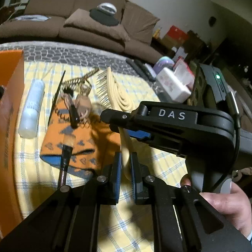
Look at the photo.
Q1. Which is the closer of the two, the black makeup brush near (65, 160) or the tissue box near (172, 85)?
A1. The black makeup brush is the nearer one.

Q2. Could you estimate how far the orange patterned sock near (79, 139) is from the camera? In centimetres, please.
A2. The depth is 17.6 centimetres.

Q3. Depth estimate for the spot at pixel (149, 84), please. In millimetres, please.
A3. 505 millimetres from the camera.

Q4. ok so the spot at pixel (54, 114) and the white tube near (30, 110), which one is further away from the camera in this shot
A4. The more distant is the spot at pixel (54, 114).

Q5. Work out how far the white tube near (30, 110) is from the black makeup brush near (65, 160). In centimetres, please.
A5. Looks like 10.3 centimetres.

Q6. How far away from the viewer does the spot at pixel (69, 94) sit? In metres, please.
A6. About 0.217 metres from the camera.

